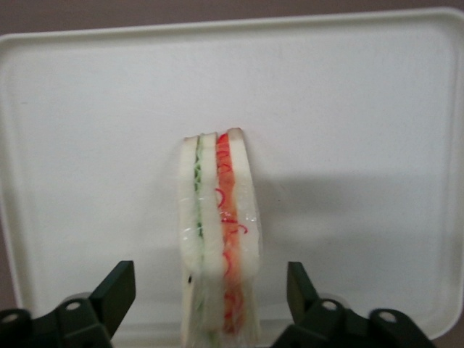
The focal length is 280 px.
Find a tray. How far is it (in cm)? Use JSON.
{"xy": [362, 109], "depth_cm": 22.1}
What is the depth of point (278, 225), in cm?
23.6
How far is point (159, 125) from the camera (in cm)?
22.5
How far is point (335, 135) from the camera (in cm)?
22.4
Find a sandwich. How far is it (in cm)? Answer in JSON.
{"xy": [217, 210], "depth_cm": 16.7}
